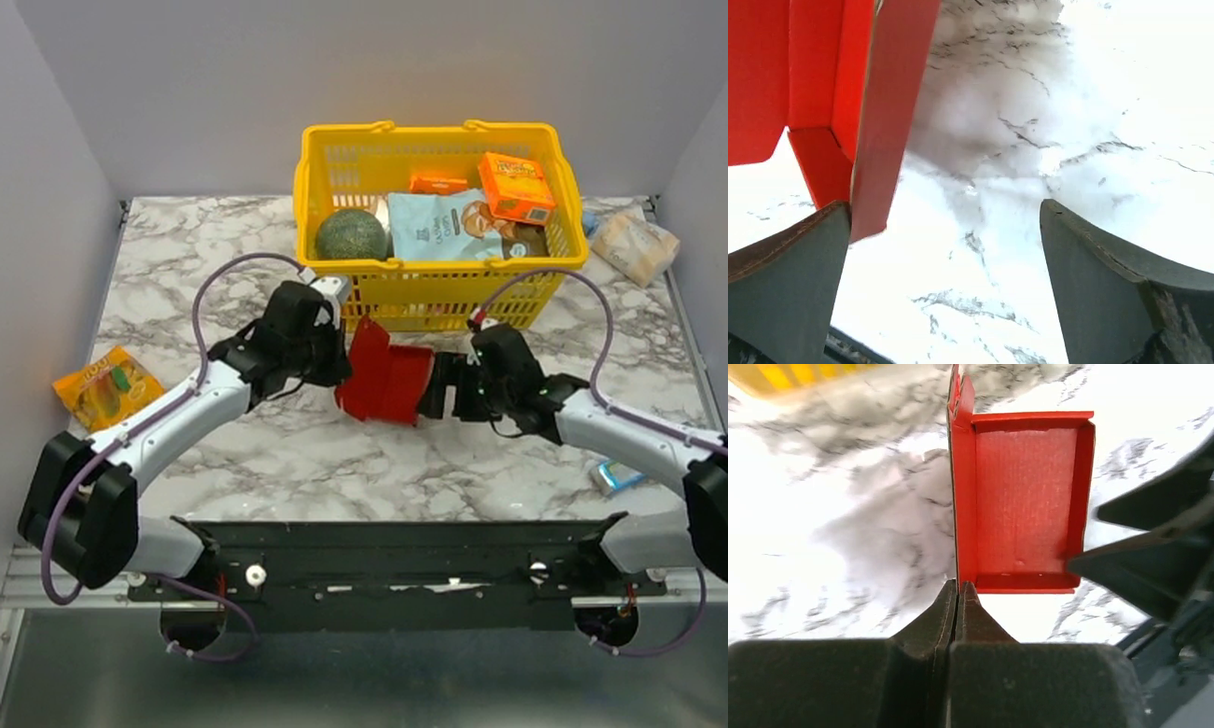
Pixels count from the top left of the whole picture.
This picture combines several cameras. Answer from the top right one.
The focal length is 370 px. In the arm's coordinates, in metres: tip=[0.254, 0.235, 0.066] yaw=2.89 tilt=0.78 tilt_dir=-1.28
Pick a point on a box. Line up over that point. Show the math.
Box: at (826, 56)
Spot straight below the gripper: (992, 177)
Gap right in the image ≈ -0.073 m
Gap up in the image ≈ 0.063 m
Image right, in the arm's axes = (cos(yaw), sin(yaw)) = (cos(2.89), sin(2.89)) = (-0.969, 0.249)
Image up, in the arm's axes = (-sin(yaw), cos(yaw)) = (-0.249, -0.969)
Move = gap right * image right + gap up * image up = -0.073 * (-0.969, 0.249) + 0.063 * (-0.249, -0.969) = (0.055, -0.079) m
New position = tip + move = (0.254, 0.235) + (0.055, -0.079) = (0.309, 0.156) m
Distance to move = sqrt(0.055^2 + (-0.079)^2) = 0.096 m
Lined up already (within 0.02 m)? 0.096 >= 0.02, so no
